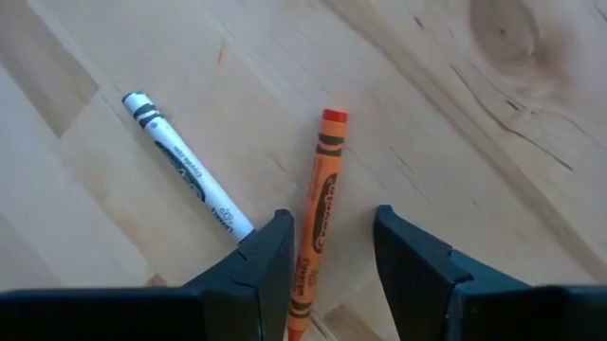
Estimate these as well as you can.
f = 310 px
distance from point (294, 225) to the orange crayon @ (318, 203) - 14mm.
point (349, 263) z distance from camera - 103mm.
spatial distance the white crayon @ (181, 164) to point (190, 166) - 3mm.
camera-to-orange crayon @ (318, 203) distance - 95mm.
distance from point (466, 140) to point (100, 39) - 122mm.
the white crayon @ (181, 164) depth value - 101mm.
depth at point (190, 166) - 101mm.
